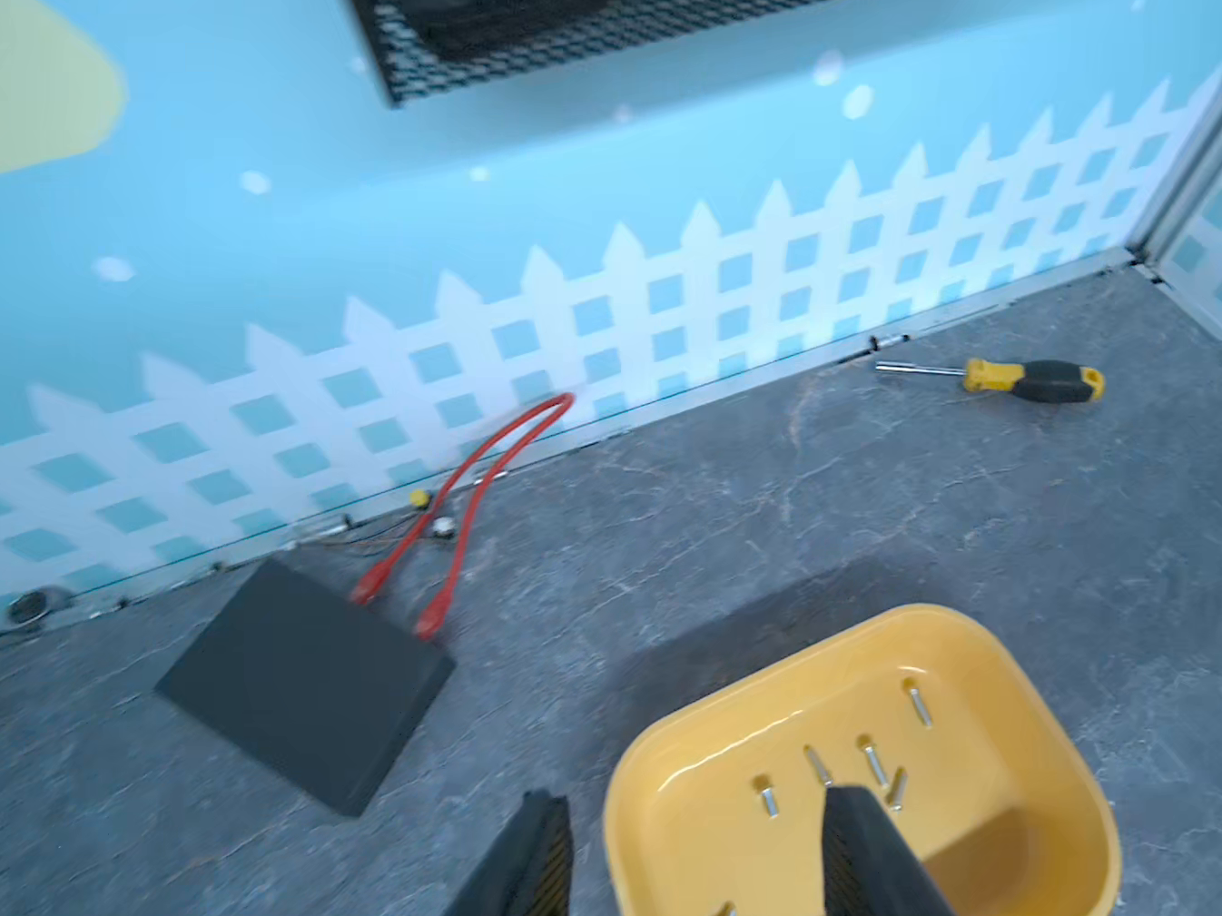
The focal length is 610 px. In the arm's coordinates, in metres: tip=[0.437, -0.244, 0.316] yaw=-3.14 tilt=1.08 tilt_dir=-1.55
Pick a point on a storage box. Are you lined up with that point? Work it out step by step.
Storage box: at (1061, 768)
Where the gripper would land, going straight down: (704, 906)
Error right in the picture ≈ 0.196 m
Error up in the picture ≈ 0.057 m
Picture right, in the arm's axes = (cos(yaw), sin(yaw)) = (cos(-3.14), sin(-3.14)) = (-1.000, -0.002)
Picture up, in the arm's axes = (-sin(yaw), cos(yaw)) = (0.002, -1.000)
Move = error right × picture right + error up × picture up = 0.196 × (-1.000, -0.002) + 0.057 × (0.002, -1.000) = (-0.196, -0.057) m
Goal = tip + move = (0.437, -0.244) + (-0.196, -0.057) = (0.241, -0.301) m
Length of the move = √((-0.196)² + (-0.057)²) = 0.204 m
Lined up (within 0.02 m)? 0.204 ≥ 0.02, so no
